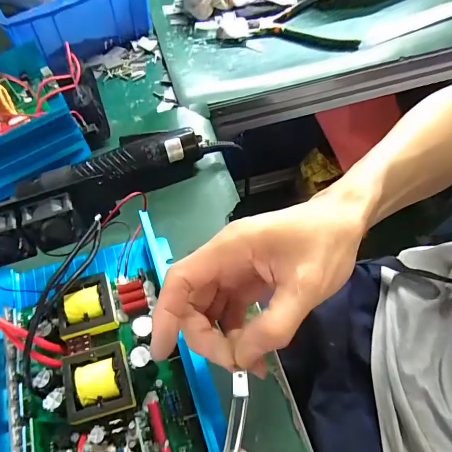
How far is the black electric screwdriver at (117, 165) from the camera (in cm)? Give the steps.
Edges: (14, 190), (238, 145)
Real size across the line of sight: about 24.2 cm
Size in the image = sqrt((238 - 14)^2 + (190 - 145)^2) = 228 px
Focal length: about 340 px
Depth = focal length * real size / size in the image = 340 * 24.2 / 228 = 36.1 cm
